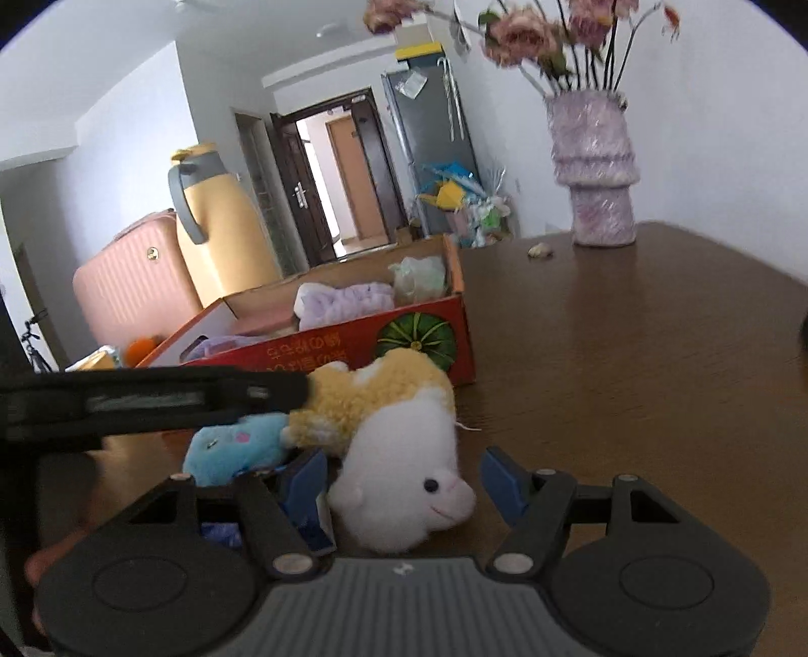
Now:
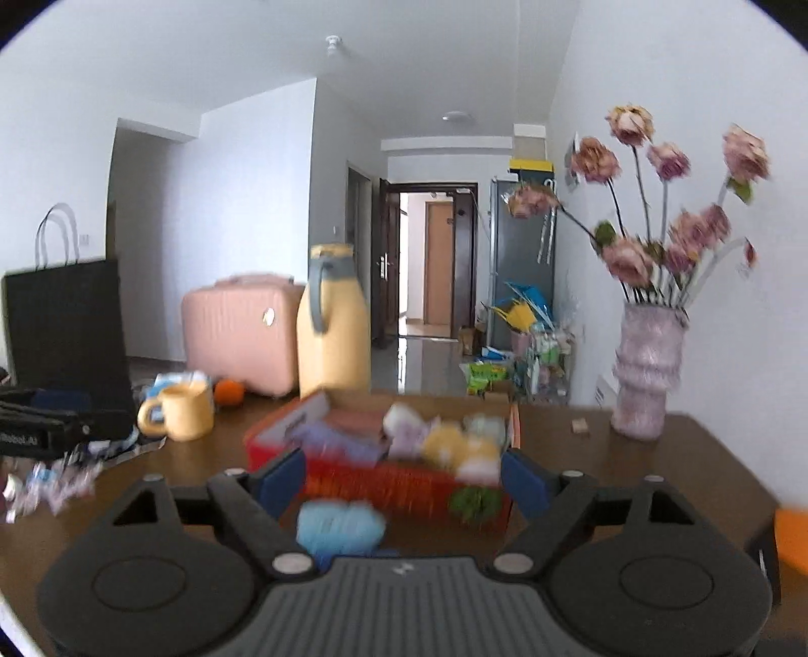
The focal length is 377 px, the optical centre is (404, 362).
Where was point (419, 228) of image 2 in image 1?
[326, 150]
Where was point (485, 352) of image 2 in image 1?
hidden
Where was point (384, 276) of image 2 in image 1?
[304, 204]
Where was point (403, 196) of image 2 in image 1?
[300, 124]
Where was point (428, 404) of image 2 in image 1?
[342, 271]
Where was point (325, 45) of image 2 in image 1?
[173, 5]
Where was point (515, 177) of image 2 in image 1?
[405, 66]
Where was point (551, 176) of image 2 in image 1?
[442, 55]
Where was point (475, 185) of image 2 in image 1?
[369, 89]
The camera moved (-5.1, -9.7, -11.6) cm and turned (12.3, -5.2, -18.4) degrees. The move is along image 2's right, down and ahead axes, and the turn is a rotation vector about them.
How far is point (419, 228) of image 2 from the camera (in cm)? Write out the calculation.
Match in image 1: (326, 150)
Lens distortion: too large to triangulate
Estimated depth ≈ 509.9 cm
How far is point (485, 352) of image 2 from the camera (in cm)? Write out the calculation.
Match in image 1: hidden, so can't triangulate
Estimated depth ≈ 317.9 cm
